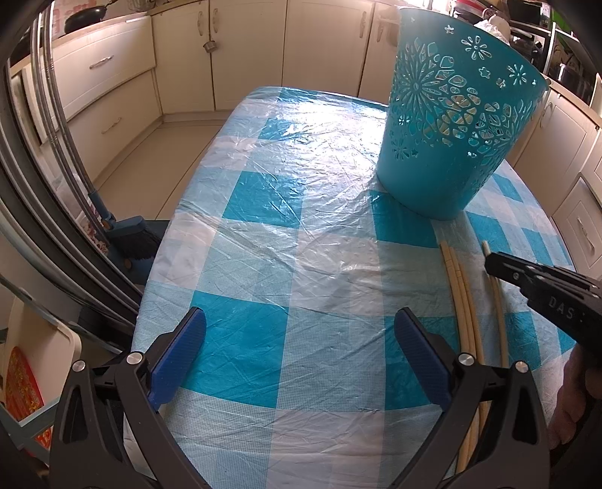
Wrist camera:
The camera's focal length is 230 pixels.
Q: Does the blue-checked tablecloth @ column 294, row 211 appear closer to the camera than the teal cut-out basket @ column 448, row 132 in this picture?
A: no
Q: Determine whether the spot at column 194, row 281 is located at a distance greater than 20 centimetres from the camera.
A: no
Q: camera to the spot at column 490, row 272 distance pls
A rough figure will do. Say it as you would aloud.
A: fourteen centimetres
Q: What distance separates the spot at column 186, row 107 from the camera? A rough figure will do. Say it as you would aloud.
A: one hundred four centimetres
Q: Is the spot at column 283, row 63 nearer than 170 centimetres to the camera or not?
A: yes
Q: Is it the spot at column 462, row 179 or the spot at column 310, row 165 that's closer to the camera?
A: the spot at column 462, row 179
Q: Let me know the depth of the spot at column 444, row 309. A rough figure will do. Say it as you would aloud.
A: thirteen centimetres
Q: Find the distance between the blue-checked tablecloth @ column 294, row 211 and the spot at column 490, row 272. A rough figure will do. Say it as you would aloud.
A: seventeen centimetres
